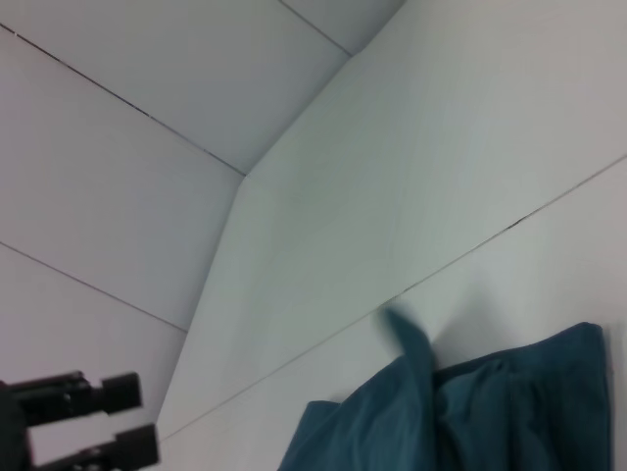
1. Give the depth of point (422, 313) relative to the camera. Tell me briefly.
About 46.6 cm.
2. Estimate depth: point (212, 425). Tell me briefly.
72.9 cm, roughly.
3. Estimate the distance between the camera and point (553, 381). Tell me briefly.
Close to 32.3 cm.
4. Camera-to-point (277, 197) range? Tell me briefly.
That's 98.8 cm.
